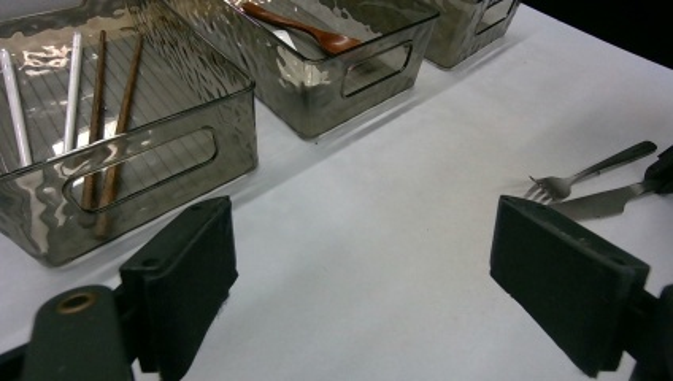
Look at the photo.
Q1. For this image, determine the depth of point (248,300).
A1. around 20.8cm

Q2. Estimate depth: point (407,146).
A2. around 30.6cm

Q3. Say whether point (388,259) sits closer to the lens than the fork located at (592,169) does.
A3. yep

